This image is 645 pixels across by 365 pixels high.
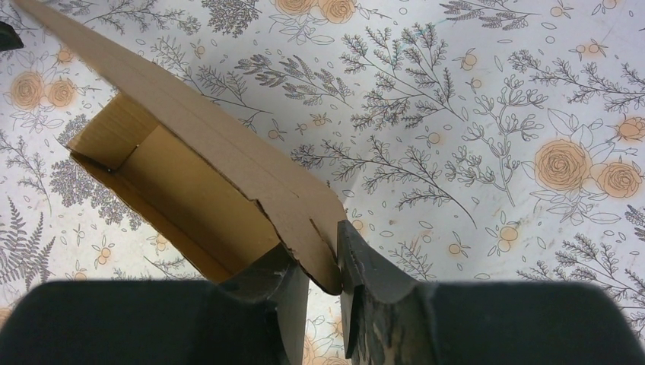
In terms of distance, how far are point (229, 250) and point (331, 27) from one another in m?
0.210

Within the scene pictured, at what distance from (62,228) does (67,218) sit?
0.011m

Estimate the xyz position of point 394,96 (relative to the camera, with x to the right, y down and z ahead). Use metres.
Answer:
(0.057, -0.075, 0.272)

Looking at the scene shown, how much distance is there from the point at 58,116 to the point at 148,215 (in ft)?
0.535

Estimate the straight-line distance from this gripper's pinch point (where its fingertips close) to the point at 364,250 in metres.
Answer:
0.047

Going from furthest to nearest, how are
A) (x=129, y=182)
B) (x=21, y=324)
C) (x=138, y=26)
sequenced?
(x=138, y=26), (x=129, y=182), (x=21, y=324)

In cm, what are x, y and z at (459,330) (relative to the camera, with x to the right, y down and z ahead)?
(1.3, 1.4, 3.1)

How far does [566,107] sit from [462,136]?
8.0 cm

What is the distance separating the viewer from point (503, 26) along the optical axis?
261 millimetres

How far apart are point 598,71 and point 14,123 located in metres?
0.532

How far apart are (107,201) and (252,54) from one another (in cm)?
19.5

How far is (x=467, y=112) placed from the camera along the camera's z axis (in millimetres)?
263

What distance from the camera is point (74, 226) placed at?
315mm

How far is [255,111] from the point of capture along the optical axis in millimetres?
291

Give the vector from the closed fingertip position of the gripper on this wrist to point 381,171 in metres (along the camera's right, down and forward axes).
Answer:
(0.047, -0.030, 0.122)

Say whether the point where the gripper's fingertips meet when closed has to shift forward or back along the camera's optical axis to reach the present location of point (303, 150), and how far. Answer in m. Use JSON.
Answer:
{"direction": "forward", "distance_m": 0.133}

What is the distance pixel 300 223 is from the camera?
0.128 meters

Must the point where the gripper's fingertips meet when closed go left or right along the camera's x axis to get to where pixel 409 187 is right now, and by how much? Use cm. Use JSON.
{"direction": "right", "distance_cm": 6.9}

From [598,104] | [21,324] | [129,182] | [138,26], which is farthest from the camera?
[138,26]

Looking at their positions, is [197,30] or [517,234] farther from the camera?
[197,30]

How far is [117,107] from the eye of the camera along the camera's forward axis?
244 mm

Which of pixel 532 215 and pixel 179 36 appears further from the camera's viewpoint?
pixel 179 36

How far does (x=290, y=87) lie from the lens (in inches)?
11.29

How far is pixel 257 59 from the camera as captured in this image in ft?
0.961

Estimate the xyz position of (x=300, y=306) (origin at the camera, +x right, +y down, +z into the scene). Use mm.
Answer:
(-8, 39, 106)

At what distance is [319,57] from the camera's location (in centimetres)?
28.4

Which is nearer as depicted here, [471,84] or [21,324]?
[21,324]
